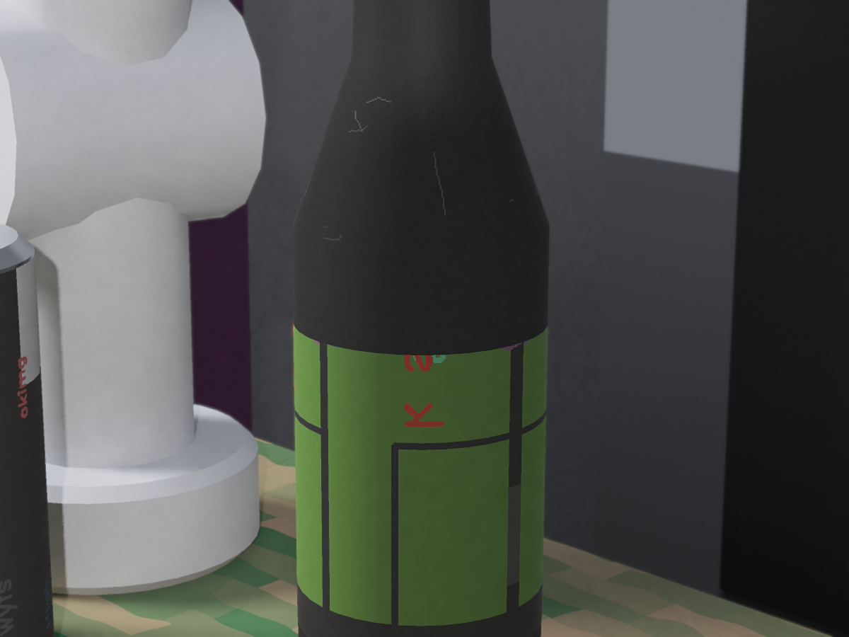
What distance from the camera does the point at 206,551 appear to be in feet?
1.926

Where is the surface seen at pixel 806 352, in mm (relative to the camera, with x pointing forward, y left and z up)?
(2459, -495, -44)

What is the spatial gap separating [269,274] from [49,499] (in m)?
1.180

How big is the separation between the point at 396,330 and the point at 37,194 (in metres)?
0.170

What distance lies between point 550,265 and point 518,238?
5.301ft

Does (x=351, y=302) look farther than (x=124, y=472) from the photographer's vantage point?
No

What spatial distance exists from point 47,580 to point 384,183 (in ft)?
0.571

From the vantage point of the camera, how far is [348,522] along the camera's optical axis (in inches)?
17.10

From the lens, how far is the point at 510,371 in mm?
428

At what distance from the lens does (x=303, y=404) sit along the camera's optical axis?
440 millimetres

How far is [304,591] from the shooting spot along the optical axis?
0.453 meters

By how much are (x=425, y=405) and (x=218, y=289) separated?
1.234 metres

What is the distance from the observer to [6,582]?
0.501 m

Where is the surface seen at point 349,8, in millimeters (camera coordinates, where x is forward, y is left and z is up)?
(1754, 70, 286)

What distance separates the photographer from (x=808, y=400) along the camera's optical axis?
8.103 feet

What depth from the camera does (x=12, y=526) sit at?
500mm

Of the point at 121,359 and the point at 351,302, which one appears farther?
the point at 121,359

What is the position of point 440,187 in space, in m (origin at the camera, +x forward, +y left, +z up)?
(0.415, -0.003, 0.029)

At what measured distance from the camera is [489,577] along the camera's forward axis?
17.23 inches

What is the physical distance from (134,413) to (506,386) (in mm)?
190
